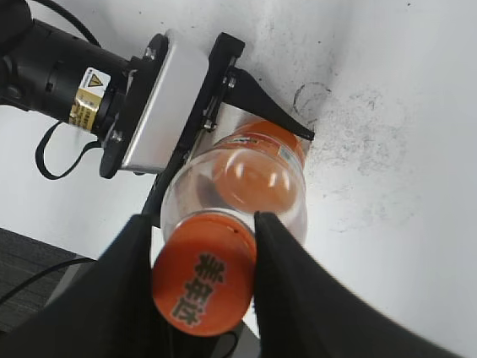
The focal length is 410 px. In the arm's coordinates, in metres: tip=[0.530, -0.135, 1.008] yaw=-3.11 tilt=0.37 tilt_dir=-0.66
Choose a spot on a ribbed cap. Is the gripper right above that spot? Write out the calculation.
Ribbed cap: pixel (204, 288)
Spot straight below the gripper: (204, 247)
Offset right in the image ≈ 0.005 m
Offset up in the image ≈ -0.004 m
Image right, in the arm's axes = (cos(yaw), sin(yaw)) = (cos(-3.11), sin(-3.11)) = (-1.000, -0.032)
Image up, in the arm's axes = (-sin(yaw), cos(yaw)) = (0.032, -1.000)
Move = offset right · image right + offset up · image up = 0.005 · (-1.000, -0.032) + (-0.004) · (0.032, -1.000) = (-0.005, 0.004) m
Target = tip + move = (0.530, -0.135) + (-0.005, 0.004) = (0.525, -0.131) m
Length of the move = √((-0.005)² + 0.004²) = 0.006 m
Lined up (within 0.02 m)? 0.006 < 0.02, so yes
